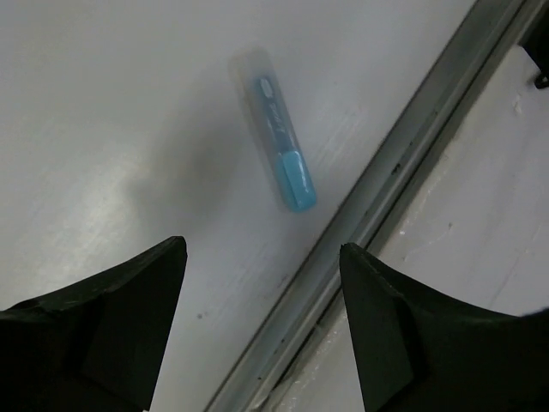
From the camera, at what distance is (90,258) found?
22.1cm

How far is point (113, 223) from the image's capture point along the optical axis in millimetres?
223

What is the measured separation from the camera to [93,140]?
0.214 meters

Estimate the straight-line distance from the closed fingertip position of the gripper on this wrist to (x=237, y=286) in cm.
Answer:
11.5

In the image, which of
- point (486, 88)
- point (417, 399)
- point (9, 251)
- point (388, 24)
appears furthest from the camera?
point (486, 88)

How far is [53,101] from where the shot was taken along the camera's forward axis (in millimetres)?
205

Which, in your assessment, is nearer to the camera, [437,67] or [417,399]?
[417,399]

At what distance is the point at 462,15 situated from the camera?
285 mm

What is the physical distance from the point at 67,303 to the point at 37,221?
16.9 centimetres

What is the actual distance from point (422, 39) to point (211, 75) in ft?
0.586

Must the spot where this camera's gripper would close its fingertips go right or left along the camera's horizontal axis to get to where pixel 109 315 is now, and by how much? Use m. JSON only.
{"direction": "left", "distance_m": 0.035}

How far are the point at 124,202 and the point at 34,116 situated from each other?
2.87 inches

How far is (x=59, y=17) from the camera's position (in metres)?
0.200

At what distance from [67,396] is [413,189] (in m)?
0.278

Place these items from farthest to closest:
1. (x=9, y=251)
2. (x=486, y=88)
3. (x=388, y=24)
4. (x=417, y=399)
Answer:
1. (x=486, y=88)
2. (x=388, y=24)
3. (x=9, y=251)
4. (x=417, y=399)

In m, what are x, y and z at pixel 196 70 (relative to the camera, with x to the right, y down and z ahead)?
(-0.053, -0.094, 0.227)

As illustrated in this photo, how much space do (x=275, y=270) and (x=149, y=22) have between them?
0.192 m

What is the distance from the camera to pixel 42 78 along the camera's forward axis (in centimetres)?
20.1

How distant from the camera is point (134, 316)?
0.320 ft

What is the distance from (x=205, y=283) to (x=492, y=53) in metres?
0.320

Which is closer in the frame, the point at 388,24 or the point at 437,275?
the point at 388,24

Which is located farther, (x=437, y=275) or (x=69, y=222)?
(x=437, y=275)

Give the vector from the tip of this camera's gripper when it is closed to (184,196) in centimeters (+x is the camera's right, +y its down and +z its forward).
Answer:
(-5.6, -2.5, 8.5)

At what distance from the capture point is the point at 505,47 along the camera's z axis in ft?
0.980

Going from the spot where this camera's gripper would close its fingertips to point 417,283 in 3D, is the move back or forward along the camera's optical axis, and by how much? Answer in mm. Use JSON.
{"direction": "back", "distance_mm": 56}

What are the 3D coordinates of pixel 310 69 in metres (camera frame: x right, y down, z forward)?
(0.027, -0.104, 0.251)

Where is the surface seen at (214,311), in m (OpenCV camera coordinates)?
(-0.045, 0.076, 0.251)
